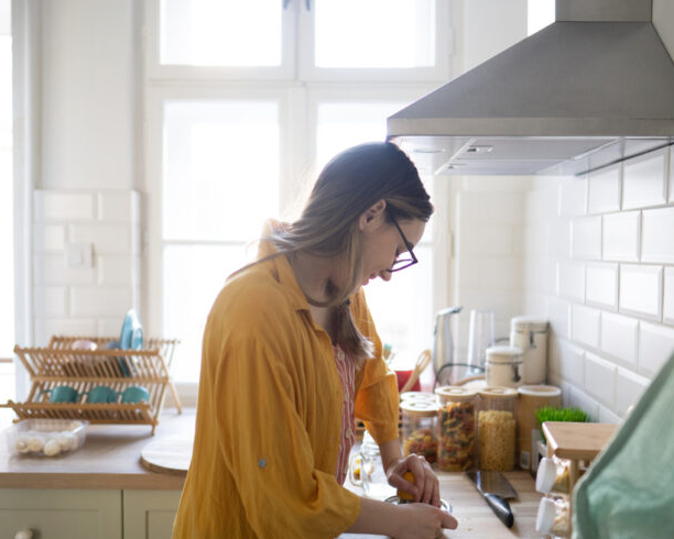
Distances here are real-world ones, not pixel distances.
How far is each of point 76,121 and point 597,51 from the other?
75.1 inches

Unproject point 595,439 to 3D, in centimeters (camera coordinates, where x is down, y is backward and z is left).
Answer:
(26, -101, -39)

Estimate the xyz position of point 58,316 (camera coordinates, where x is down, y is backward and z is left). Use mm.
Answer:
(170, -2468, 1006)

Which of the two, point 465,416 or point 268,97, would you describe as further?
point 268,97

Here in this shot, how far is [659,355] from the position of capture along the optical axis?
4.20ft

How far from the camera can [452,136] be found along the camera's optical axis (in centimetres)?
116

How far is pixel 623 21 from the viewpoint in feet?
4.15

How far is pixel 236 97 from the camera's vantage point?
2.52 m

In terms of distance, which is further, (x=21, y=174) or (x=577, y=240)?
(x=21, y=174)

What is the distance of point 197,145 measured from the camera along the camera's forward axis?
2.59 m

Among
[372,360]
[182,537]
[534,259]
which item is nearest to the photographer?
[182,537]

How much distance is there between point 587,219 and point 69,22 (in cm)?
193

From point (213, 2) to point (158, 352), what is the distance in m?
1.36

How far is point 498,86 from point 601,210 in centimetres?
61

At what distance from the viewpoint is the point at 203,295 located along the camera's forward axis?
103 inches

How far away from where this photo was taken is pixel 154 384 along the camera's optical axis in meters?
2.15

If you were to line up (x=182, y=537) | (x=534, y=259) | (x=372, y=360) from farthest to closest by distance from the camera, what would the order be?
1. (x=534, y=259)
2. (x=372, y=360)
3. (x=182, y=537)

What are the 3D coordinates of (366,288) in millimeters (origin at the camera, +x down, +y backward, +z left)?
(75, -2614, -115)

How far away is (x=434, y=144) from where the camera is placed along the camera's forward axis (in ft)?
4.13

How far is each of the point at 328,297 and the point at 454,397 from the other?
0.56 m

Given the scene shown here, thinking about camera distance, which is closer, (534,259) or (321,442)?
(321,442)

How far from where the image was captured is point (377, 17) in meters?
2.54

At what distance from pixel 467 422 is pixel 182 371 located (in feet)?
4.16
